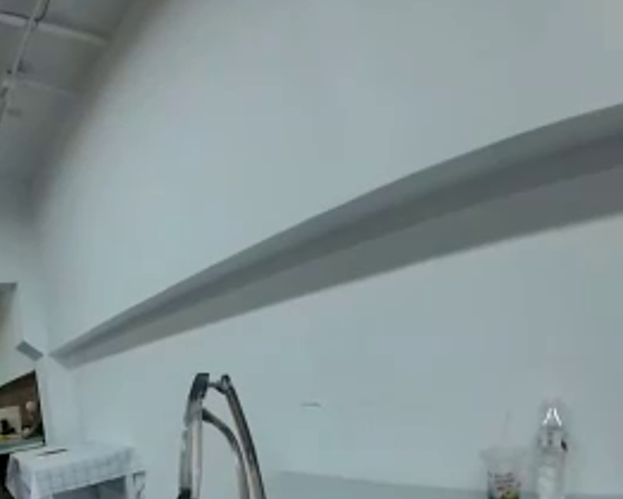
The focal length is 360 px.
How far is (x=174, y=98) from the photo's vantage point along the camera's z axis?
138.8cm

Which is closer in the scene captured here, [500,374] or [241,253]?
[500,374]

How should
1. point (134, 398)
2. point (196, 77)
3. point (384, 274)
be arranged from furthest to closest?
point (134, 398) > point (196, 77) > point (384, 274)

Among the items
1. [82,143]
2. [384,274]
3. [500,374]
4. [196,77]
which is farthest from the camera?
[82,143]

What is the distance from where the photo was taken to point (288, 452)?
1.071m

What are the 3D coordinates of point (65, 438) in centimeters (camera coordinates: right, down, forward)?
(-183.5, 136.9, 199.6)

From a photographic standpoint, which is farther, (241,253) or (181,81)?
(181,81)

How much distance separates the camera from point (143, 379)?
5.235 ft

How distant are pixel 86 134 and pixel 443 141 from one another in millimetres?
1928

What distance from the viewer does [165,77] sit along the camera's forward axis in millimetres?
1439

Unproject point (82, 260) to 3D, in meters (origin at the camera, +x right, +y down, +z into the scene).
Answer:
(-1.287, -0.014, 1.813)

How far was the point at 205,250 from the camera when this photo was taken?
46.82 inches

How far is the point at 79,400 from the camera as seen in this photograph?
81.52 inches

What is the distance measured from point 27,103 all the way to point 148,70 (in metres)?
1.218

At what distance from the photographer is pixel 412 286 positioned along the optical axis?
0.957 m

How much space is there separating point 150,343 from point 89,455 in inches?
29.39

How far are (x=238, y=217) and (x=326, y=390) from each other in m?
0.588

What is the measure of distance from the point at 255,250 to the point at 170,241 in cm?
41.4

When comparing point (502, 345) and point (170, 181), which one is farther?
point (170, 181)

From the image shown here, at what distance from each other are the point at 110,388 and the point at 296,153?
1.738 metres

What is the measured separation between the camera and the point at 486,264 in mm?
867

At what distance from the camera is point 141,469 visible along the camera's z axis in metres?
1.538

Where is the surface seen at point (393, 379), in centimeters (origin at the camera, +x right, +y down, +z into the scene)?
(23.0, 32.5, 94.2)
